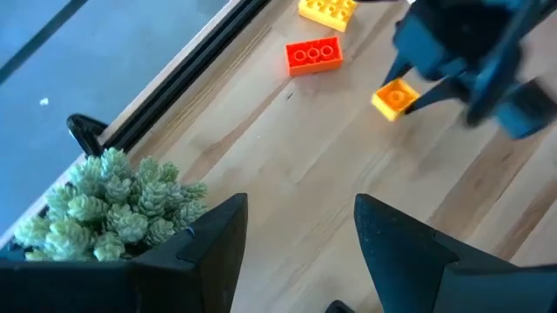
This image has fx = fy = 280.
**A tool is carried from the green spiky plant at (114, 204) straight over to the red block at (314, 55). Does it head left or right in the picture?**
right

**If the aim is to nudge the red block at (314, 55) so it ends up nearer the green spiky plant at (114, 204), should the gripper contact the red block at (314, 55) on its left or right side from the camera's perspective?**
right

